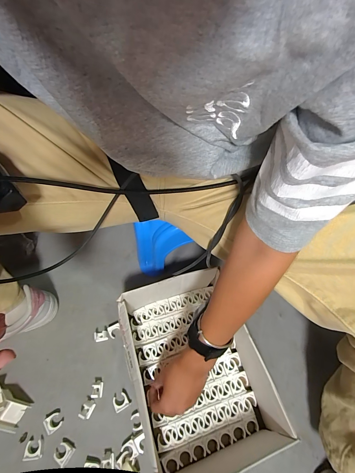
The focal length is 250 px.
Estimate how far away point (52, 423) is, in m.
0.451
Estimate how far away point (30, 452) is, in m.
0.429
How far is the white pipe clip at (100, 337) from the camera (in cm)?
53.3
